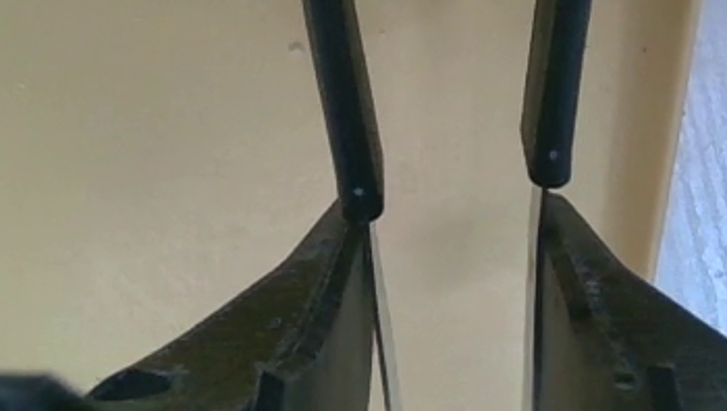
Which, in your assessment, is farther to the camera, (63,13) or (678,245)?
(678,245)

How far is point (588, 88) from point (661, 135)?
0.020m

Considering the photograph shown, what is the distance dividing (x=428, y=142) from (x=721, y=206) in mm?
67

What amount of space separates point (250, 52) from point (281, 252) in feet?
0.162

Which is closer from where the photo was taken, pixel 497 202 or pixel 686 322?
pixel 686 322

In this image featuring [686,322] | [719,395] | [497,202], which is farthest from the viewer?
[497,202]

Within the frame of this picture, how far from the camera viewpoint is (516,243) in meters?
0.195

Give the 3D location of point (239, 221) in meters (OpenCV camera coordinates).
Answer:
(-0.025, 0.003, 0.191)

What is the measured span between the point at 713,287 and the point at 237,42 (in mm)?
122

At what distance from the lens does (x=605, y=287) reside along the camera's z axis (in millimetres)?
99

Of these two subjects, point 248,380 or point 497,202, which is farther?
point 497,202

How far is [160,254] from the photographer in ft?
0.648

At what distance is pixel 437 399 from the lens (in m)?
0.228

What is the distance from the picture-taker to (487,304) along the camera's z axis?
0.207m

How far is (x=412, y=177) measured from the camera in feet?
0.600

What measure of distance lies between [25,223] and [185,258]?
1.27 inches

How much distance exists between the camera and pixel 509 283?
0.663 ft

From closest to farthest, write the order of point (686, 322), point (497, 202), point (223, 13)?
1. point (686, 322)
2. point (223, 13)
3. point (497, 202)

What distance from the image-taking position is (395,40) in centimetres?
16.3

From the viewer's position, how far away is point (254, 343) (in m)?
0.088

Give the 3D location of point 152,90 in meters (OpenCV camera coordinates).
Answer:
(-0.039, -0.022, 0.171)

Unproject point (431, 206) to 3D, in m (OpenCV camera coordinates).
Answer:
(0.014, 0.000, 0.188)

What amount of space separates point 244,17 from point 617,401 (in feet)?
0.363
